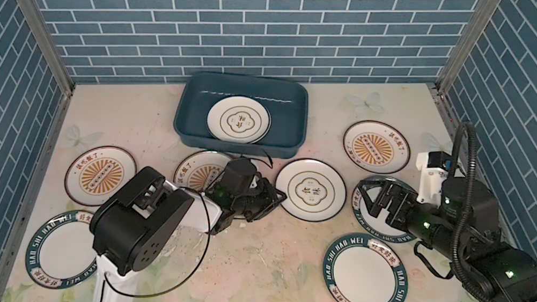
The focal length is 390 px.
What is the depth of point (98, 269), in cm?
57.7
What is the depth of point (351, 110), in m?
1.189
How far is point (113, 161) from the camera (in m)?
1.062
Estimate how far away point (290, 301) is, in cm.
83.4
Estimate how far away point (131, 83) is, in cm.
128.3
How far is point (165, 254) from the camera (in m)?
0.898
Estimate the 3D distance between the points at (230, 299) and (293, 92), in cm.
58.8
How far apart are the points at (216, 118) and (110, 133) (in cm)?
30.7
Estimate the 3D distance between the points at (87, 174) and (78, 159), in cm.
4.8
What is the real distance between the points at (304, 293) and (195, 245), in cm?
26.3
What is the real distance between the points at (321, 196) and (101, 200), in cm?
54.6
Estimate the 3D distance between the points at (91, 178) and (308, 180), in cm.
56.3
